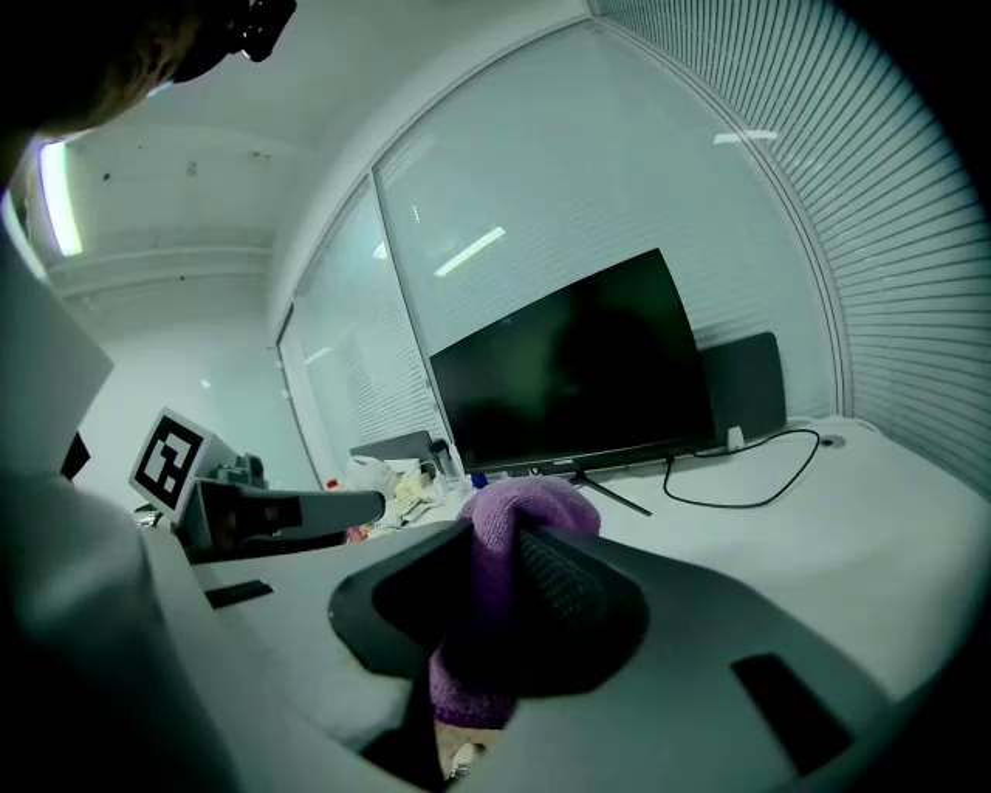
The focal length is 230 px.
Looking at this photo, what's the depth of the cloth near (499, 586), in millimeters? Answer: 93 millimeters.
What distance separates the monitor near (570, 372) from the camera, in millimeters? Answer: 467 millimeters.
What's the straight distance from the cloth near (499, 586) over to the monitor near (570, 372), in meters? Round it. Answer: 0.43 meters.
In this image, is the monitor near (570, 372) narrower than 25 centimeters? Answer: No.
